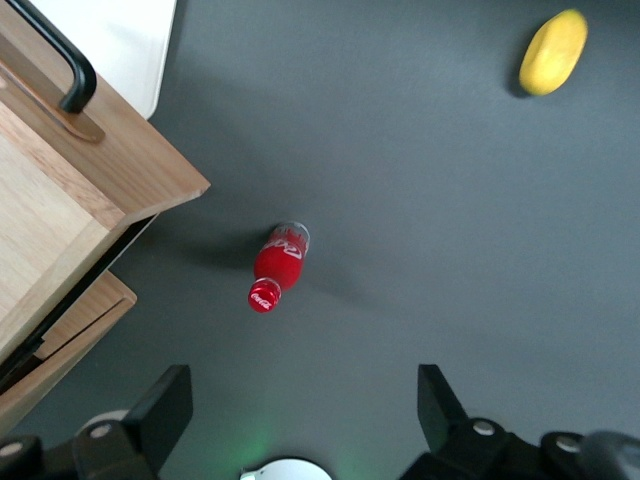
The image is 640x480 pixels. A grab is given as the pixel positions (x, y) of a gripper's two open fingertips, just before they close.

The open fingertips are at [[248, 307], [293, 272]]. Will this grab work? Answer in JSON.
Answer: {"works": true}

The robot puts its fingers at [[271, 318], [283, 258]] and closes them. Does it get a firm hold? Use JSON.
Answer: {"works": true}

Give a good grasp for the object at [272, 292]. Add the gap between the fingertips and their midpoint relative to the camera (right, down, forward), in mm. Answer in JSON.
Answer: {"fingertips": [[244, 278], [290, 296]], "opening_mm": 51, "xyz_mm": [-59, 48, 398]}

